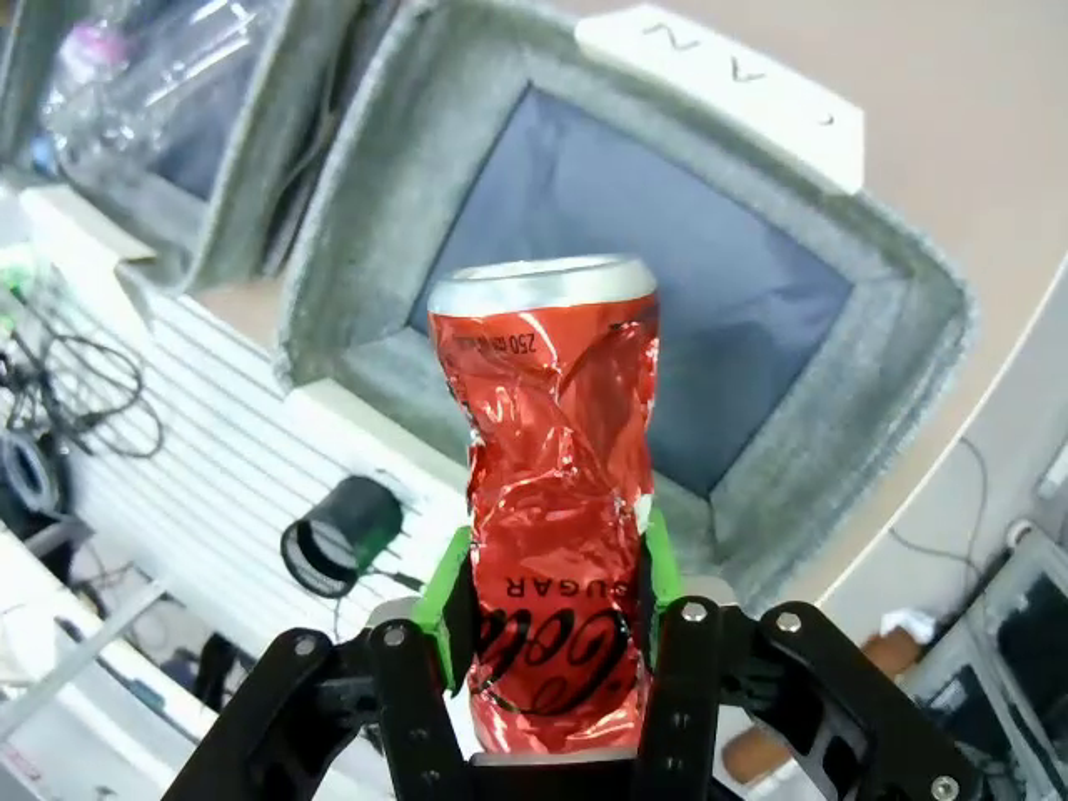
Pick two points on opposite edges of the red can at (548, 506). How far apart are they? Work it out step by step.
Real size ≈ 4.2 cm
Endpoints: (471, 515), (652, 496)
Size in the image = sqrt((652 - 471)^2 + (515 - 496)^2) = 182 px
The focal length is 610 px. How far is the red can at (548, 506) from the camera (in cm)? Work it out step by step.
Distance = focal length * real size / size in the image = 610 * 4.2 / 182 = 14.1 cm
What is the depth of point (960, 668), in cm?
103.5
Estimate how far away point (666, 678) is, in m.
0.090
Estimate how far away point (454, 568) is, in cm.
13.0
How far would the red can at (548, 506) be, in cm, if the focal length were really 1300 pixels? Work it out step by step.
Distance = focal length * real size / size in the image = 1300 * 4.2 / 182 = 30.0 cm
